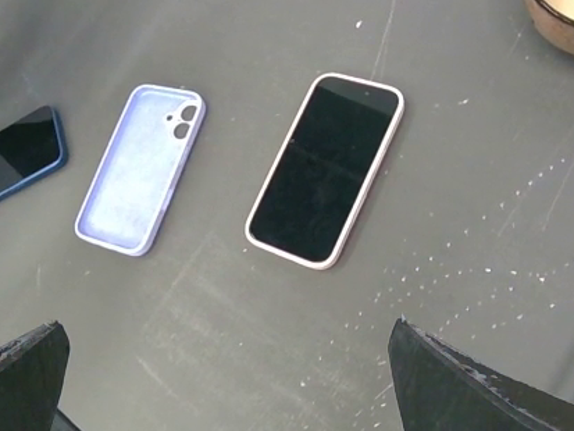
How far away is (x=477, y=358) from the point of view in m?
0.360

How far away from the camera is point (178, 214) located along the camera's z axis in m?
0.451

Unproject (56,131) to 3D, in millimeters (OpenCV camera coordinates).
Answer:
(-219, -80, 507)

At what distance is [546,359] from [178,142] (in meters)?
0.325

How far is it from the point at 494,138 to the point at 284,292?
18.8 cm

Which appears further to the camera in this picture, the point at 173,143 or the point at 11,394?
the point at 173,143

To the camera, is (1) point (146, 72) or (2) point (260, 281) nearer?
(2) point (260, 281)

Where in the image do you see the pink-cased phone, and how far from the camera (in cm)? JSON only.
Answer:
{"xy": [325, 173], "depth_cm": 42.2}

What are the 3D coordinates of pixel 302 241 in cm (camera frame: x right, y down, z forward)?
(1.1, 2.0, 40.8)

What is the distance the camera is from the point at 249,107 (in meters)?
0.469

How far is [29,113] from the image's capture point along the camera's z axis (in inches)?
20.69

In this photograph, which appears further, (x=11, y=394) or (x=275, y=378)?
(x=275, y=378)

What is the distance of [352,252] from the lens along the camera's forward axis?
15.93 inches

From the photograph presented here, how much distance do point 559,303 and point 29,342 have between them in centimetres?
33.8

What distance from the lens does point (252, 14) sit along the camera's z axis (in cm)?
50.3

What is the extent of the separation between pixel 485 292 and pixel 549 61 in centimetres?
17.8

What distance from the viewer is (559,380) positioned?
0.345 metres

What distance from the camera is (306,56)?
0.473 metres
